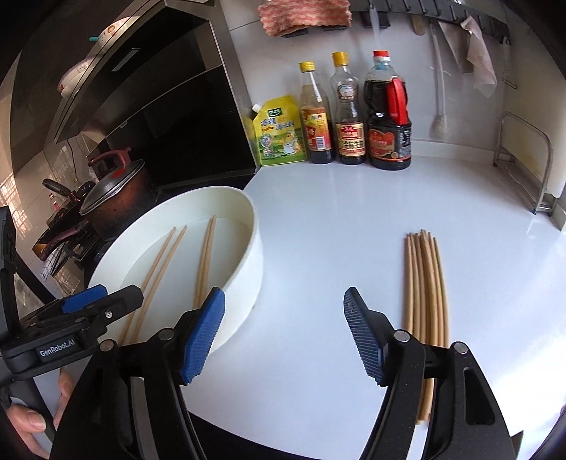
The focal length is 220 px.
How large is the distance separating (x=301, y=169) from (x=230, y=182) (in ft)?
0.621

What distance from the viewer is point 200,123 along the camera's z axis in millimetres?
479

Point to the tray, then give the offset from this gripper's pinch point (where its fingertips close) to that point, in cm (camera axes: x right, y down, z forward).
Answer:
(253,248), offset (-3.1, -3.0, 7.9)

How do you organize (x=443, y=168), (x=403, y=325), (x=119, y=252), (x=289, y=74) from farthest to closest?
(x=289, y=74) > (x=443, y=168) > (x=119, y=252) > (x=403, y=325)

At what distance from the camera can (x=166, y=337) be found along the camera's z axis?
0.070m

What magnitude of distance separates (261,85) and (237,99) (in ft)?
0.280

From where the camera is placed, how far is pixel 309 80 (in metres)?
0.369

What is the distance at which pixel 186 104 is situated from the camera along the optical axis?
0.443 meters

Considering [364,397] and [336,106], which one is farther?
[336,106]

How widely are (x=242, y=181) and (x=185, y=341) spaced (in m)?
0.495

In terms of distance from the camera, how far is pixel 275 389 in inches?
6.85

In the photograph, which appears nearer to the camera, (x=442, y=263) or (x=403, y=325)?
(x=403, y=325)

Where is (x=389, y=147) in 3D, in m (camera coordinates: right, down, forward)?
(0.214, -0.193, 0.377)

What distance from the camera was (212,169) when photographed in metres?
0.576

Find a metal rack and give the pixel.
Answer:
(531,166)

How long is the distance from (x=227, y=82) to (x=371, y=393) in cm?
59.0

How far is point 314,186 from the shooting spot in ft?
1.390

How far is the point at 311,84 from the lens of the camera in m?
0.374

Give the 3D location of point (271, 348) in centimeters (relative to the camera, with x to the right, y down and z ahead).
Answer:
(-1.3, 11.1, 20.8)
